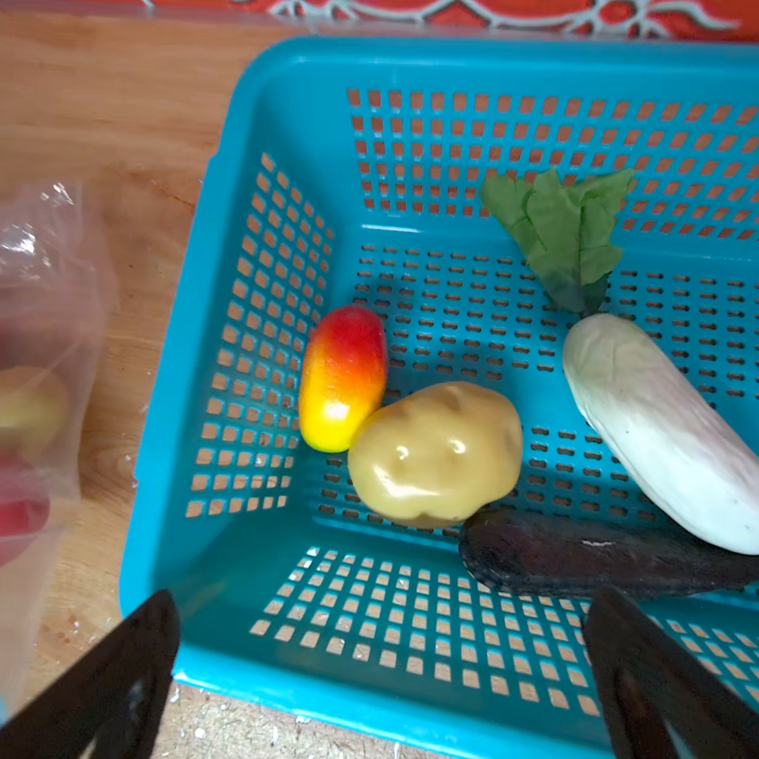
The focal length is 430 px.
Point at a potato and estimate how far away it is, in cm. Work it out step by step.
Location: (436, 453)
Edge pixels: (358, 494), (519, 420)
Size in the image = √((519 - 358)² + (494 - 420)²) = 177 px
True size ≈ 9.1 cm
Depth = focal length × true size / size in the image = 430 × 9.1 / 177 = 22.1 cm
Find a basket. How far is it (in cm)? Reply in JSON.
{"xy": [259, 71], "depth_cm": 20.5}
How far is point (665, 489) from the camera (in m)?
0.206
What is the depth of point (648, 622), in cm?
7.9
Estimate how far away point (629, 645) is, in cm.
7.9
